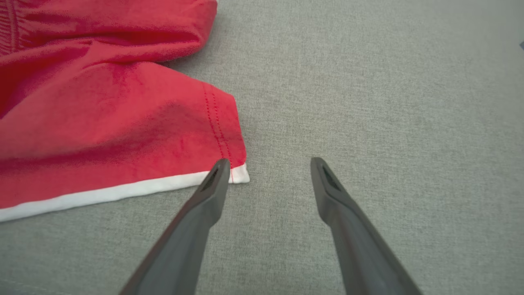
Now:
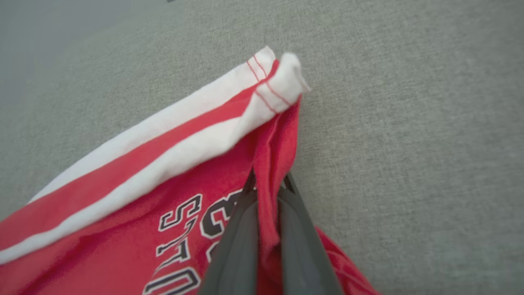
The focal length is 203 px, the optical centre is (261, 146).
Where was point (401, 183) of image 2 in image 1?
[359, 30]
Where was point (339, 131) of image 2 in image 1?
[339, 11]
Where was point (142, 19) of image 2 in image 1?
out of view
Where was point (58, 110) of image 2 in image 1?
out of view
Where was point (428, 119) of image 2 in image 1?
[373, 19]
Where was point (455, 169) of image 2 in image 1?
[379, 32]
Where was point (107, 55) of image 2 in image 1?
out of view
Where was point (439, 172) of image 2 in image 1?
[374, 31]
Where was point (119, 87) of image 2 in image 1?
out of view
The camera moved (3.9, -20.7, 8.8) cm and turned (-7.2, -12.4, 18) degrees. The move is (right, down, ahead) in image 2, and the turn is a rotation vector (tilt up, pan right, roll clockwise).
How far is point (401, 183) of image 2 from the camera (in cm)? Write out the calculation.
In image 1: (359, 30)
Lens distortion: small
Corrected for the turn = (359, 30) rotated by (7.2, 12.4, -18) degrees = (376, -64)
Shift in y = -64 − 183 = -247 px
Pixels from centre = -64 − 146 = -210 px
Depth = (focal length × move down − pixels from centre × move ahead) / shift = (203 × (-20.7) − (-210) × 8.8) / (-247) = (-4202.1 − (-1848)) / (-247) = -2354.1 / (-247) = 9.5 cm
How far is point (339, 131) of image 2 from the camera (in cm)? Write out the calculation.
In image 1: (339, 11)
Lens distortion: small
Corrected for the turn = (339, 11) rotated by (7.2, 12.4, -18) degrees = (344, -75)
Shift in y = -75 − 131 = -206 px
Pixels from centre = -75 − 146 = -221 px
Depth = (focal length × move down − pixels from centre × move ahead) / shift = (203 × (-20.7) − (-221) × 8.8) / (-206) = (-4202.1 − (-1944.8)) / (-206) = -2257.3 / (-206) = 11.0 cm
